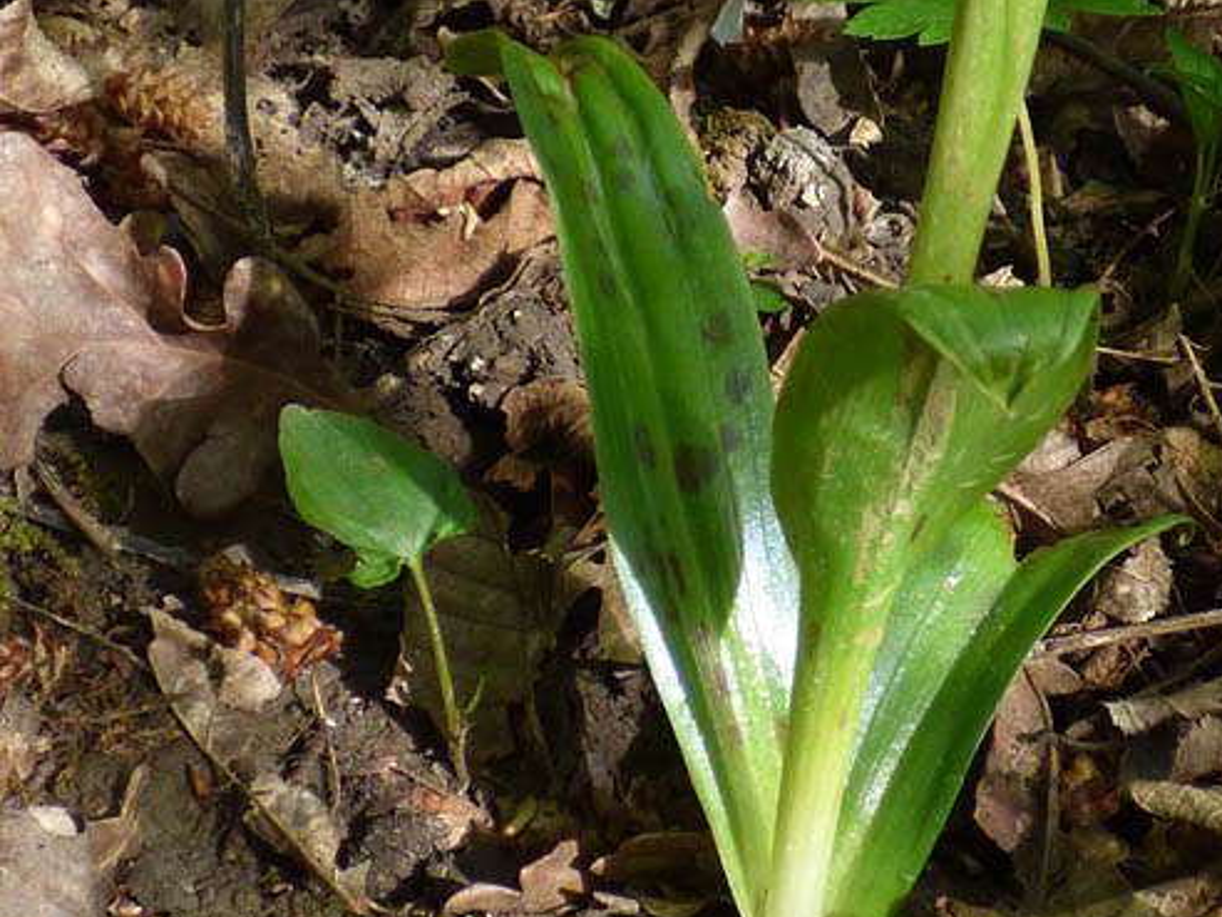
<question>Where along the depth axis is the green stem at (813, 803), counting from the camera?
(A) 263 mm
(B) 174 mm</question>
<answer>(A)</answer>
